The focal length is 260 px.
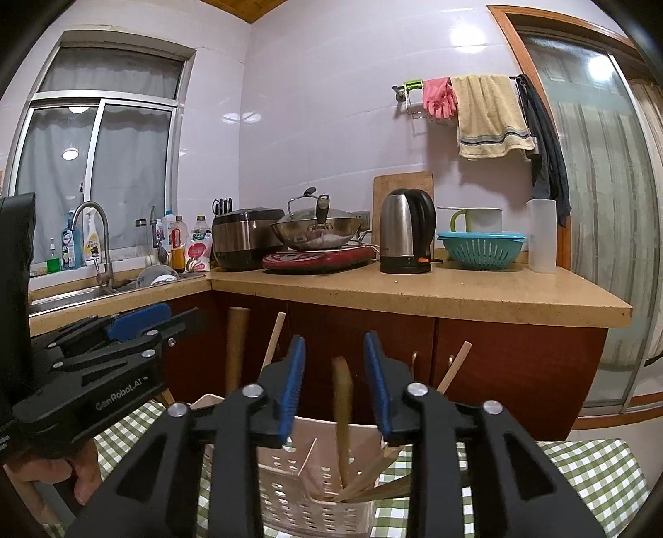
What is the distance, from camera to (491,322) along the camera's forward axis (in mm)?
379

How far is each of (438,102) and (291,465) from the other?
1.066m

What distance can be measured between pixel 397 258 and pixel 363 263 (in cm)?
25.8

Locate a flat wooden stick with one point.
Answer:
[343, 418]

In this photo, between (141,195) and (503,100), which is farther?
(141,195)

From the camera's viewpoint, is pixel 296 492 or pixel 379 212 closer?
pixel 296 492

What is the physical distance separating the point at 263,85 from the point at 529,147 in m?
1.586

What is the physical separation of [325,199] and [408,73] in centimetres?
86.4

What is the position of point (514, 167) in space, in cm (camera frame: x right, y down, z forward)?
(68.1, -41.9, 70.7)

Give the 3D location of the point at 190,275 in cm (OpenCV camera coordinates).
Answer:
(-58.3, -1.7, 92.1)

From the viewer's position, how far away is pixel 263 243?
0.949 m

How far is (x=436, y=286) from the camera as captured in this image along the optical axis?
1.621 ft

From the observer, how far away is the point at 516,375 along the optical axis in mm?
359

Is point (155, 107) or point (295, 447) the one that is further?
point (155, 107)

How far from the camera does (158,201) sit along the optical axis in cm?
122.9

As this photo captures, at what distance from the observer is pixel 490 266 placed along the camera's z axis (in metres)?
0.635

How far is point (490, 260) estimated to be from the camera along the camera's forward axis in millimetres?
619

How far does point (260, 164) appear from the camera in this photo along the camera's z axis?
1.388m
